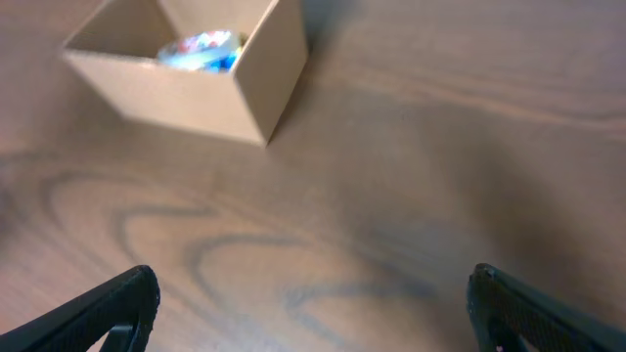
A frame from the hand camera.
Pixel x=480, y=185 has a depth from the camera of 27 centimetres.
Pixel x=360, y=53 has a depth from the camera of 38 centimetres.
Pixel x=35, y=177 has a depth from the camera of 35 centimetres.
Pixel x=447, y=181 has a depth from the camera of 28 centimetres.
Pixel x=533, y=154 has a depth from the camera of 28 centimetres.
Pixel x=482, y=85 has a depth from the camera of 33 centimetres.
